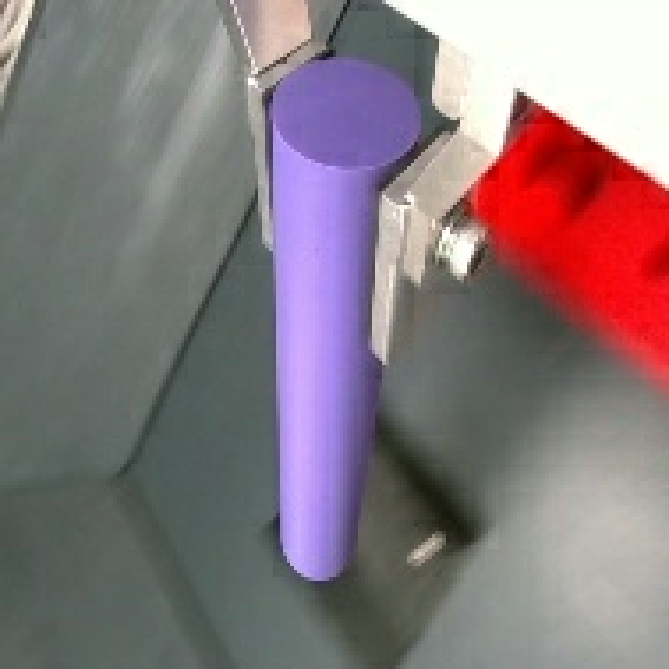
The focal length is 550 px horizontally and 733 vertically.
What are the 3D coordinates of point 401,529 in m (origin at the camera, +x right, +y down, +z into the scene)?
(0.048, 0.105, 0.392)

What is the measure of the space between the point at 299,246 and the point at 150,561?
447 millimetres

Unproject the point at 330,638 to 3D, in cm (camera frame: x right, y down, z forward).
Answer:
(-0.3, 17.8, 41.9)

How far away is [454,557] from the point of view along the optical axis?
376 millimetres

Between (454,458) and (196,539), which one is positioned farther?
(196,539)

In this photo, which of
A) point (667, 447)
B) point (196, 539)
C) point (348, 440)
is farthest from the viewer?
point (196, 539)

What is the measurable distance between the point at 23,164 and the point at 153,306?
0.463 ft

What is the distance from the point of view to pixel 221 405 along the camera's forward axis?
1.641 feet

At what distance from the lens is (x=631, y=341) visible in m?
0.294

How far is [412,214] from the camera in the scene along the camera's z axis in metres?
0.107

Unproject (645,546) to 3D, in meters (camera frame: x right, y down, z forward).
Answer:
(0.183, 0.094, 0.321)

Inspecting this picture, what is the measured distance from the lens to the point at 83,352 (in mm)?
518

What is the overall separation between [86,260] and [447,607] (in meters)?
0.380

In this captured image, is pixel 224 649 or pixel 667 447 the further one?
pixel 224 649

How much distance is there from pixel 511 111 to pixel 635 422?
11.25 inches

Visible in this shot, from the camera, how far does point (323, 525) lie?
0.685ft

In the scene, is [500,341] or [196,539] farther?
[196,539]

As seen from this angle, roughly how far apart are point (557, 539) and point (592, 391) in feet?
0.241

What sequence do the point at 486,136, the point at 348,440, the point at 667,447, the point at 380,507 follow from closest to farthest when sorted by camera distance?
the point at 486,136
the point at 348,440
the point at 667,447
the point at 380,507

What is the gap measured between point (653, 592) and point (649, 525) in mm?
29

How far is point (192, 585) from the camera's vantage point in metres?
0.497

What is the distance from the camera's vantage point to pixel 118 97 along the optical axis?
1.537 ft

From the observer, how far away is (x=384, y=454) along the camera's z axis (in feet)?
1.170
